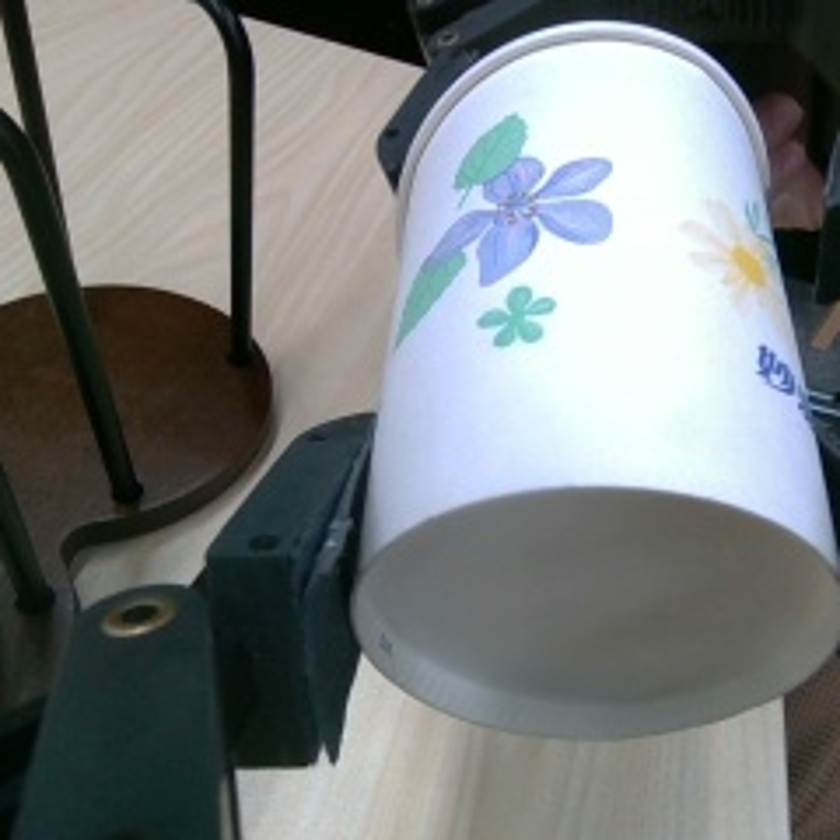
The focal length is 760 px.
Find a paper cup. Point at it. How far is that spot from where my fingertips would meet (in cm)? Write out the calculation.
Where the fingertips would meet: pixel (580, 470), depth ≈ 11.4 cm
Paper cup: pixel (603, 593), depth ≈ 7.1 cm
Forward = object depth − fingertip depth = 7.1 − 11.4 = -4.3 cm
Right of the fingertips ≈ -0.1 cm
Down from the fingertips ≈ 0.9 cm
Straight-line distance = √(forward² + right² + down²) = √((-4.3)² + (-0.1)² + 0.9²) = 4.4 cm
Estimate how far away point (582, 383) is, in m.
0.065
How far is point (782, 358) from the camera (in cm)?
7.6
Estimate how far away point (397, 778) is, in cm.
18.7
